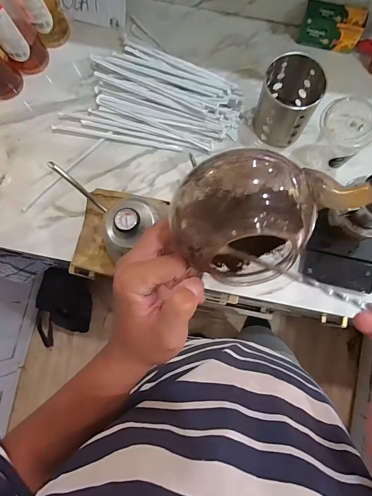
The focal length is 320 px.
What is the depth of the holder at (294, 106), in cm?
57.9
